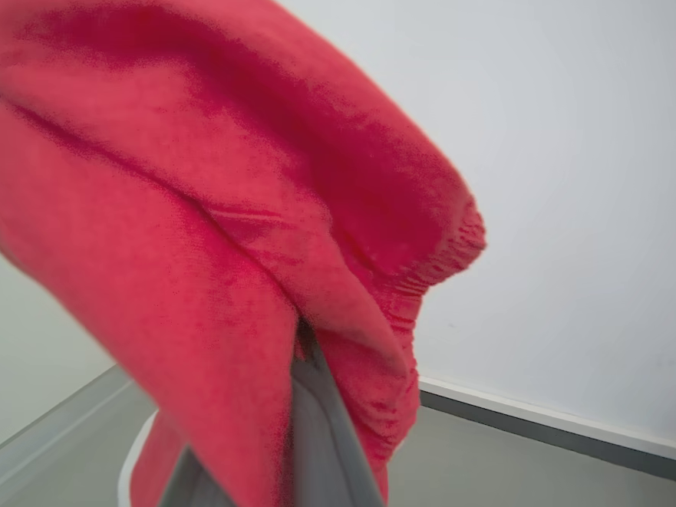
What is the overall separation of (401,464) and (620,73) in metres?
0.629

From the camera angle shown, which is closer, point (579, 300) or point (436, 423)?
point (579, 300)

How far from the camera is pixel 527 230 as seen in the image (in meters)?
0.581

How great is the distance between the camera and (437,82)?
0.556m

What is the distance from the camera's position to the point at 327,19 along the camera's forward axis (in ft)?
1.920

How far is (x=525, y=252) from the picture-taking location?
593 millimetres

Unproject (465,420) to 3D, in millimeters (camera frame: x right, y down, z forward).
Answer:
(240, 318, 723)

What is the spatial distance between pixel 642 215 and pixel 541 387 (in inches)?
12.36

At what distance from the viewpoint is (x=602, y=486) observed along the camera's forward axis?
1.905ft

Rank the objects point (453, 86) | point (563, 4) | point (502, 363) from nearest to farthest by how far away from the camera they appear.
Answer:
point (563, 4)
point (453, 86)
point (502, 363)

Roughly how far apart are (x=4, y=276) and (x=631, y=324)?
997 mm

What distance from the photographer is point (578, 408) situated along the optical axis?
2.115 feet

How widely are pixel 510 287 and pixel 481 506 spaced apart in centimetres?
34.0

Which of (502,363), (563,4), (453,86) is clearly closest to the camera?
(563,4)

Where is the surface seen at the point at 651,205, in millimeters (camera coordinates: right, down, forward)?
(379, -57, 507)

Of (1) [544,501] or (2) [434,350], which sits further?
(2) [434,350]

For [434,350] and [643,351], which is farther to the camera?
[434,350]

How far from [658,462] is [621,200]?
427 millimetres

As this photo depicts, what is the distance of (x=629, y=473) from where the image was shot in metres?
0.595

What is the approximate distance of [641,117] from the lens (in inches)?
18.93

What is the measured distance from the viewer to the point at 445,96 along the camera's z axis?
559 millimetres

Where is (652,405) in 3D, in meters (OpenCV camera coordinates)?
(0.469, 0.228, 0.593)

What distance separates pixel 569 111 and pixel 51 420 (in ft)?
3.288
